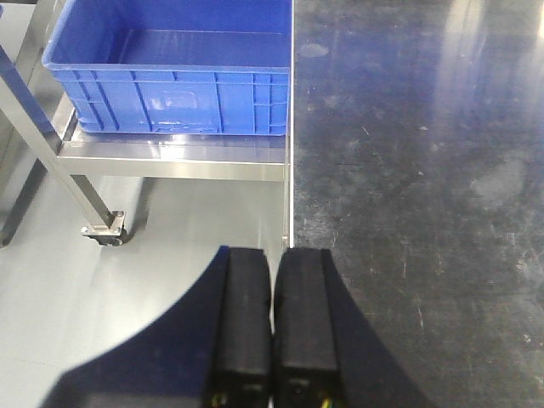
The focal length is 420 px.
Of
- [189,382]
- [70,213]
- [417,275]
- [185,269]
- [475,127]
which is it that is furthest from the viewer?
[70,213]

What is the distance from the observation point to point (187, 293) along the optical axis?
91mm

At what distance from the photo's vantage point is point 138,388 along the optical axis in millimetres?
63

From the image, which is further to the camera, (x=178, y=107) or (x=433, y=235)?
(x=178, y=107)

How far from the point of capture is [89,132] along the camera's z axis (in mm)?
832

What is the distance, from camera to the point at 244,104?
758 mm

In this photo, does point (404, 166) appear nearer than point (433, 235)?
No

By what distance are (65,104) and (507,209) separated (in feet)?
2.702

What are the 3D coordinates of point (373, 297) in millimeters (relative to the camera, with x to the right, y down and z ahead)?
(62, 63, 238)

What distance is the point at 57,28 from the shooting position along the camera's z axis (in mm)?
740

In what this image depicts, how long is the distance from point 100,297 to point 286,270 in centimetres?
108.9

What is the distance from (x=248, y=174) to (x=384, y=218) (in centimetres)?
55.1

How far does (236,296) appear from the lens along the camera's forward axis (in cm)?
9.3

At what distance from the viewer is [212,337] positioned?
0.247ft

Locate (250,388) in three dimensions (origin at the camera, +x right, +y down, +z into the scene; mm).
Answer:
(-2, 37, 77)

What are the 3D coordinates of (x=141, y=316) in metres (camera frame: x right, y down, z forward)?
(-0.299, 0.325, 1.040)

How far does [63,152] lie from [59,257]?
46.0cm

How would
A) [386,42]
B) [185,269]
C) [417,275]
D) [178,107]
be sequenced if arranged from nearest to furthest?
[417,275], [386,42], [178,107], [185,269]

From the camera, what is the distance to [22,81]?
0.664m

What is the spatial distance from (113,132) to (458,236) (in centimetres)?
71.9

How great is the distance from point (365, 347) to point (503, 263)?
21.0 centimetres

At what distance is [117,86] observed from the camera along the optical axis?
730 mm

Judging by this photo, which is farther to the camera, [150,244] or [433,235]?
[150,244]
